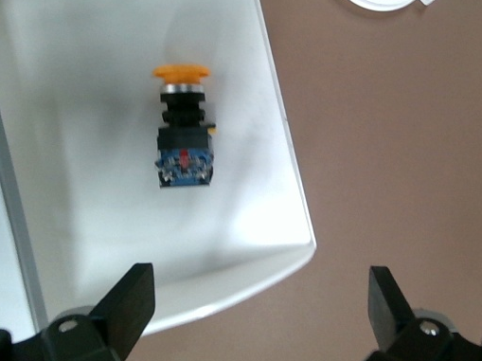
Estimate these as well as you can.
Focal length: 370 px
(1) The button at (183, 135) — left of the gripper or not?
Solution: Yes
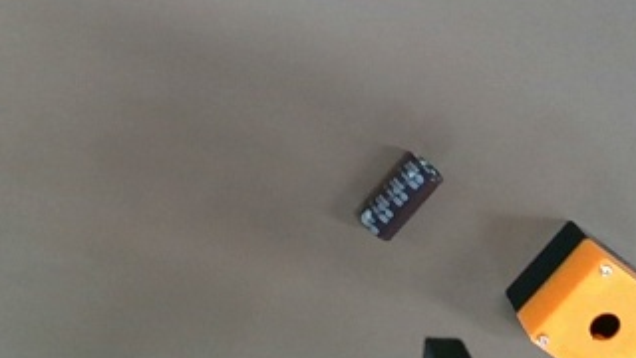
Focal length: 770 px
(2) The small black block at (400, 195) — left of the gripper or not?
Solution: No
